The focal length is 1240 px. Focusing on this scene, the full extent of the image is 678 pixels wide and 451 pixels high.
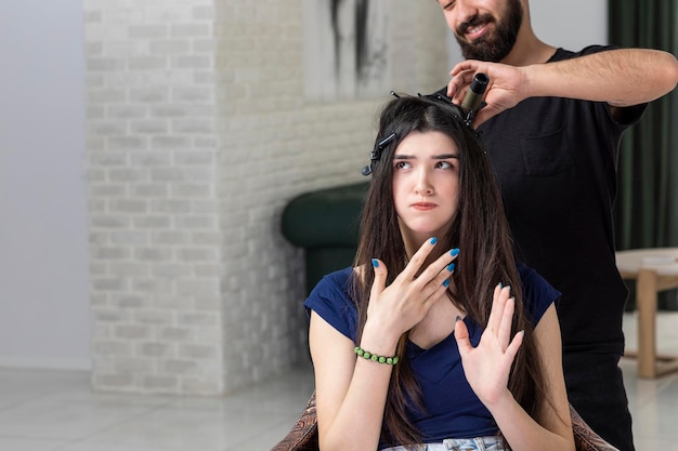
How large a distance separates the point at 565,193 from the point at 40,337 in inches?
168

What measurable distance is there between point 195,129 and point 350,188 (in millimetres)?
1068

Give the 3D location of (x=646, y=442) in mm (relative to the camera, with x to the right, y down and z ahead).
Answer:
(1194, 847, 4820)

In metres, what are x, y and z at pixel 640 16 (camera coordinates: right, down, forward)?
(1.85, -1.28, 7.60)

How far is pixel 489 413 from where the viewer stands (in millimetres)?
2201

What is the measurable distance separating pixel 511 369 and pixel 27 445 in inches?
123

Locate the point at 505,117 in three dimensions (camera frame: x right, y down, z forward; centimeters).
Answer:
(36, -23, 266)

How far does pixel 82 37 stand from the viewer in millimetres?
6051

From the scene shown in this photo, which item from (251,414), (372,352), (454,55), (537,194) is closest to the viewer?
(372,352)

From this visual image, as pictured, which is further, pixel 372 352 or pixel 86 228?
pixel 86 228

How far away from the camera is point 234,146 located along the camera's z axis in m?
5.61

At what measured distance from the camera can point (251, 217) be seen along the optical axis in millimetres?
5801

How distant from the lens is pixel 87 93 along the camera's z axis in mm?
5668

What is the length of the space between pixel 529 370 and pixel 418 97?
551 millimetres

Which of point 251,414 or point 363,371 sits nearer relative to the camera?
point 363,371

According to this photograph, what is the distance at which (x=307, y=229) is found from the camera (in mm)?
5879

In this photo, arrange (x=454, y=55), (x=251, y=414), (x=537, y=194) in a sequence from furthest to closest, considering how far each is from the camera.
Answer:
(x=454, y=55) > (x=251, y=414) > (x=537, y=194)

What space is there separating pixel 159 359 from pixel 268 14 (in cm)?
171

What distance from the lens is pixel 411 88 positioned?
25.2 feet

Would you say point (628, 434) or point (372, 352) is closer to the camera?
point (372, 352)

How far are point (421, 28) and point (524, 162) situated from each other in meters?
5.24

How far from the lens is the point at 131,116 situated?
18.4 ft

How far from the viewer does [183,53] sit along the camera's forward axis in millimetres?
5484
